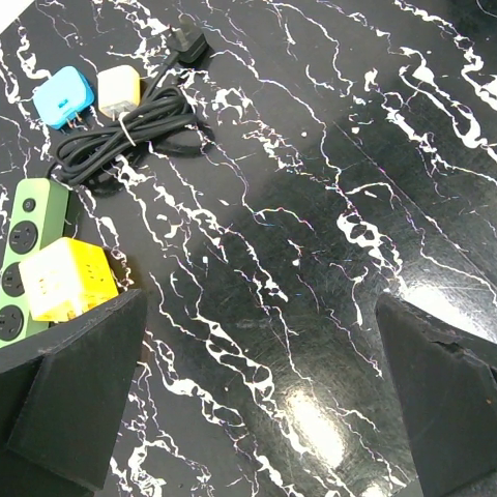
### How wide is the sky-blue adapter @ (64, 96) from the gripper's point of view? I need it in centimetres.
The sky-blue adapter @ (64, 96): about 6.9 cm.

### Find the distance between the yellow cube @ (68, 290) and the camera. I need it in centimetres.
Maybe 36.1 cm.

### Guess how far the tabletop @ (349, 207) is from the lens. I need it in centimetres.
It's 36.7 cm away.

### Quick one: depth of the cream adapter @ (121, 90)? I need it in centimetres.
I'd estimate 43.0 cm.

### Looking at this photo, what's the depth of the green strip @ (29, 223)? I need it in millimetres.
Roughly 423 mm from the viewpoint.

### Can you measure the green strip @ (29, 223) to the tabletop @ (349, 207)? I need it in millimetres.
That's roughly 331 mm.

